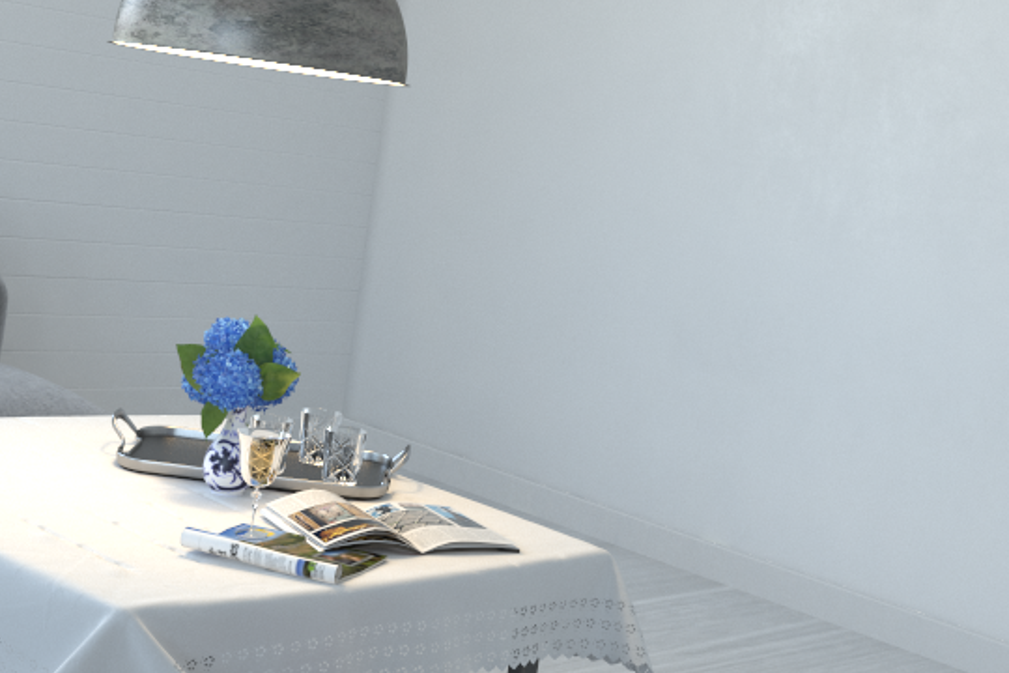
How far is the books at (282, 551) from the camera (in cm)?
296.7
